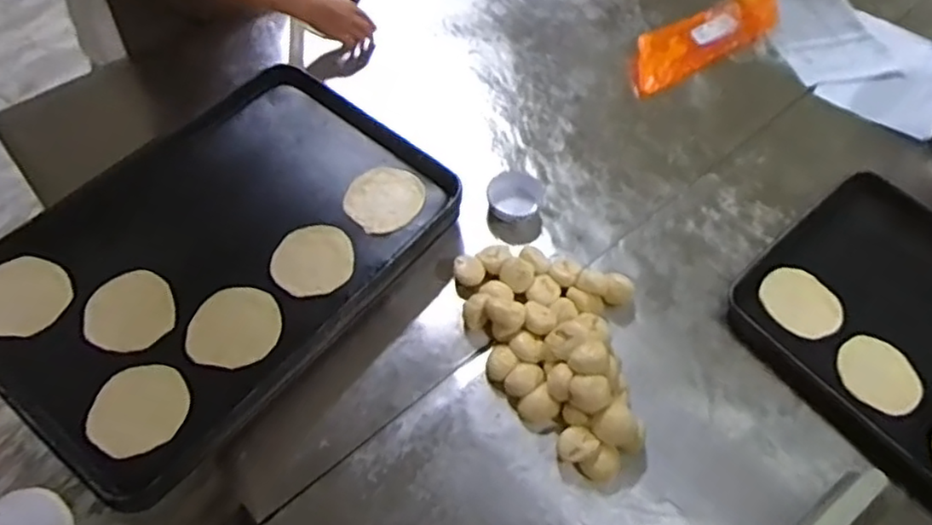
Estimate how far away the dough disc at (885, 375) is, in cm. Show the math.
Edges: (837, 353), (922, 398)
Actual span ≈ 13.5 cm
Span in pixels = sqrt((922 - 837)^2 + (398 - 353)^2) = 96 px
Focal length ≈ 660 px
Depth = focal length * actual span / span in pixels = 660 * 13.5 / 96 = 92.8 cm
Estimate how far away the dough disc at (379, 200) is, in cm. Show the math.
Edges: (342, 201), (425, 201)
Actual span ≈ 12.0 cm
Span in pixels = 425 - 342 = 83 px
Depth = focal length * actual span / span in pixels = 660 * 12.0 / 83 = 95.4 cm
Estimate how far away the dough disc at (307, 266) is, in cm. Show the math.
Edges: (270, 261), (354, 261)
Actual span ≈ 11.5 cm
Span in pixels = 354 - 270 = 84 px
Depth = focal length * actual span / span in pixels = 660 * 11.5 / 84 = 90.4 cm
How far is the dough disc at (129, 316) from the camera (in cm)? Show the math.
Edges: (83, 313), (175, 313)
Actual span ≈ 11.7 cm
Span in pixels = 175 - 83 = 92 px
Depth = focal length * actual span / span in pixels = 660 * 11.7 / 92 = 83.9 cm
